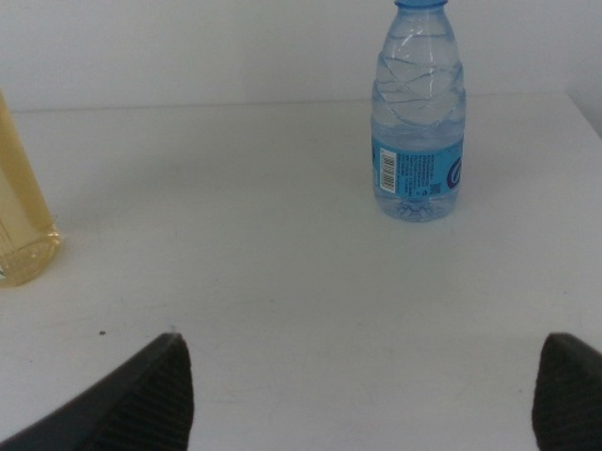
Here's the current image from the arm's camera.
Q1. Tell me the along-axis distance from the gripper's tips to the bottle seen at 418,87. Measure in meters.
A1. 0.269 m

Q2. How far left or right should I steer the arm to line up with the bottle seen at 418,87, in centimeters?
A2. 4.6 cm to the right

